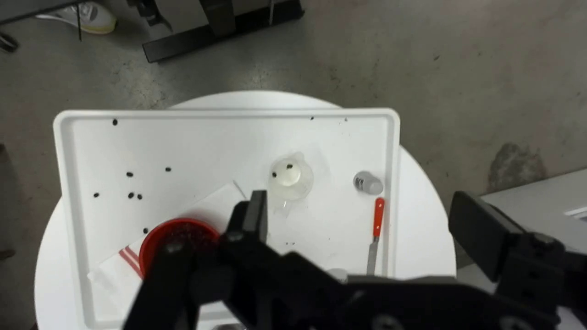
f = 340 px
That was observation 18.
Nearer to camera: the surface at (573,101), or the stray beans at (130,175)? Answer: The stray beans at (130,175) is nearer the lens.
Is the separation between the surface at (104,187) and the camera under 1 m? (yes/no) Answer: Yes.
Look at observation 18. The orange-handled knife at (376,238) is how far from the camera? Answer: 0.73 m, roughly.
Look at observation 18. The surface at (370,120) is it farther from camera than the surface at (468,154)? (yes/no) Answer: No.
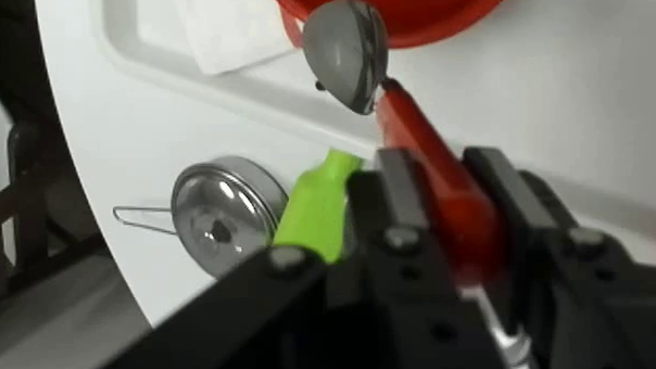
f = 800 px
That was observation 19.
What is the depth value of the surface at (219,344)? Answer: Its depth is about 0.10 m.
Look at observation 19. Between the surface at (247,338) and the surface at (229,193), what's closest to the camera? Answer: The surface at (247,338) is closer.
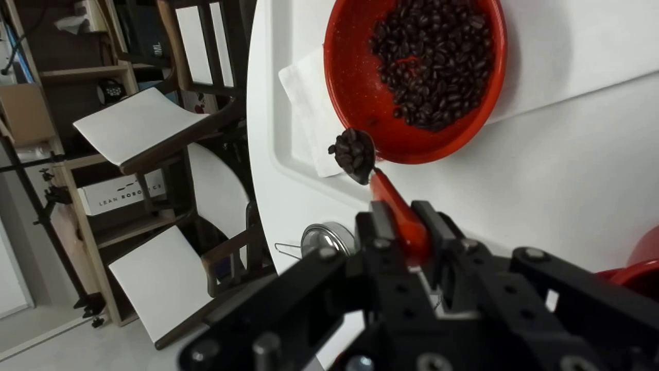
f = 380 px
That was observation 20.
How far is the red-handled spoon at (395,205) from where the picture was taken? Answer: Roughly 0.16 m from the viewpoint.
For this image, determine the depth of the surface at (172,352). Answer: I'd estimate 1.31 m.
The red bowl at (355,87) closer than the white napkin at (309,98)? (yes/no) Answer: Yes.
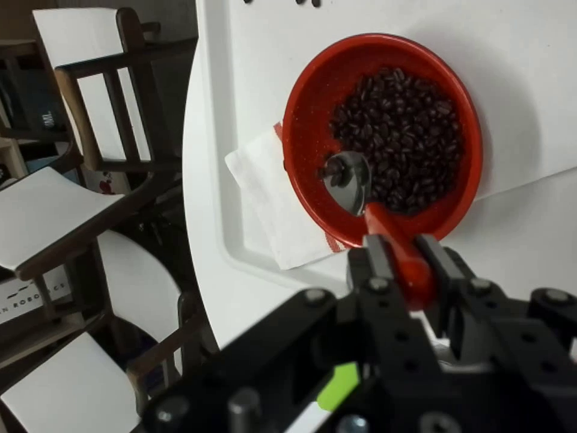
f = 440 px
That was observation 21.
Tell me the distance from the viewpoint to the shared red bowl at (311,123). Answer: Looks like 0.37 m.
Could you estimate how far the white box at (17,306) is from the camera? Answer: About 1.35 m from the camera.
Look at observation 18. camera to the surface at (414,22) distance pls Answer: 1.51 m, roughly.
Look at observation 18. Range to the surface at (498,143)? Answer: Around 1.65 m.
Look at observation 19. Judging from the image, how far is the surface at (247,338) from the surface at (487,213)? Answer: Roughly 0.06 m.
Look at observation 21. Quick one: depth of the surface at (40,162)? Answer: About 1.56 m from the camera.
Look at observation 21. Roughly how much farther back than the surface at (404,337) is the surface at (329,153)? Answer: I'd say 0.29 m.
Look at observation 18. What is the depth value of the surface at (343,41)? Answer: Somewhere near 1.49 m.
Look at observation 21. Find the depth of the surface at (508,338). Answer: 0.09 m from the camera.
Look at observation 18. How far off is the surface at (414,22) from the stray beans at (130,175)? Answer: Best guess: 1.38 m.
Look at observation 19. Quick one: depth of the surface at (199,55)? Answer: Close to 0.49 m.
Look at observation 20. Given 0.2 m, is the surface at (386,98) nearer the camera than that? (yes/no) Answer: No.
